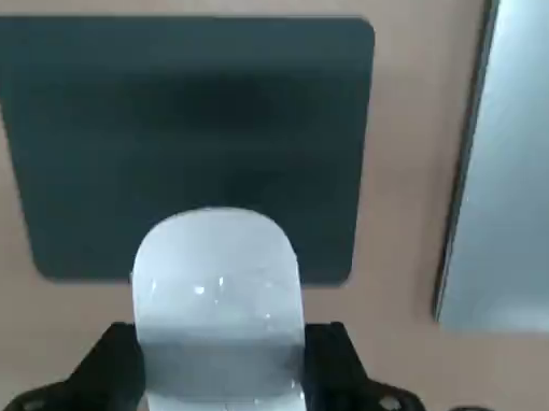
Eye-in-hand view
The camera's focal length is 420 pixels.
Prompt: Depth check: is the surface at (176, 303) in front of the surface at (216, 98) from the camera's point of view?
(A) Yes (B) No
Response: (A)

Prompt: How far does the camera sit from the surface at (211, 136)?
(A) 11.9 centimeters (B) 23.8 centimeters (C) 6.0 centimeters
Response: (B)

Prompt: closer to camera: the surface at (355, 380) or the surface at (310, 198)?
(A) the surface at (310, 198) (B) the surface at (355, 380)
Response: (B)

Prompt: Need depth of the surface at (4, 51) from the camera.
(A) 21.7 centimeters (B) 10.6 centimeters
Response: (A)

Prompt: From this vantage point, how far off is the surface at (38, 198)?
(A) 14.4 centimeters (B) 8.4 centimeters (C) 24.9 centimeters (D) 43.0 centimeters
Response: (C)

